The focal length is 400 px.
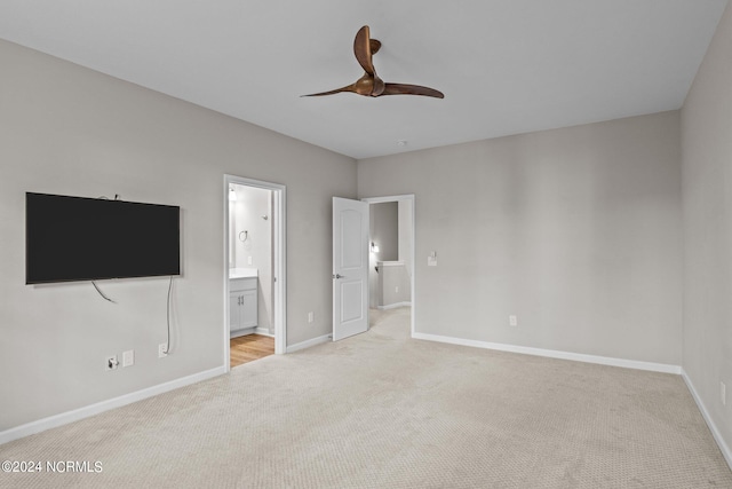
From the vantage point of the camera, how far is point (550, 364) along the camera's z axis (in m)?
4.38

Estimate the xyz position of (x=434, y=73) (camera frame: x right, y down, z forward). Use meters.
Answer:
(0.54, -1.36, 3.21)

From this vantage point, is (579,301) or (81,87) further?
(579,301)

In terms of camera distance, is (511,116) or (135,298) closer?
(135,298)

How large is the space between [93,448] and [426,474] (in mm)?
2131

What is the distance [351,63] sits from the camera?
304cm

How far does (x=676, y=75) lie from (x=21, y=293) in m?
5.13

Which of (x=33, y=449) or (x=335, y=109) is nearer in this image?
(x=33, y=449)

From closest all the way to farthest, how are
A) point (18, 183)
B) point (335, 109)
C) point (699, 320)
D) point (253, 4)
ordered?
1. point (253, 4)
2. point (18, 183)
3. point (699, 320)
4. point (335, 109)

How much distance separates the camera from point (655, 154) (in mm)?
4117

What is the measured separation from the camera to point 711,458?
8.07 feet

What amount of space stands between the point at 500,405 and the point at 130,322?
122 inches

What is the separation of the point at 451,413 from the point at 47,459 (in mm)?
2690

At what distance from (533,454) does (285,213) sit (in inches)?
139

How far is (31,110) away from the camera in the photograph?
9.20 feet

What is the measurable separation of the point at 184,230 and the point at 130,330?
3.19 feet

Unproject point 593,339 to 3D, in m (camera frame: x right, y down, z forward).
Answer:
(2.50, 1.05, 4.43)

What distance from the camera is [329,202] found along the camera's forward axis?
562 cm

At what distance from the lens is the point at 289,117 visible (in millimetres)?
4242

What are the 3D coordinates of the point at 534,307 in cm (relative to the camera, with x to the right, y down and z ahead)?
(200, 75, 477)

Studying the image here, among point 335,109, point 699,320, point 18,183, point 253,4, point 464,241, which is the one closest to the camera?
point 253,4

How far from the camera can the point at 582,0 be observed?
7.41 feet

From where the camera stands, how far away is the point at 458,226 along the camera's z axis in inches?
210
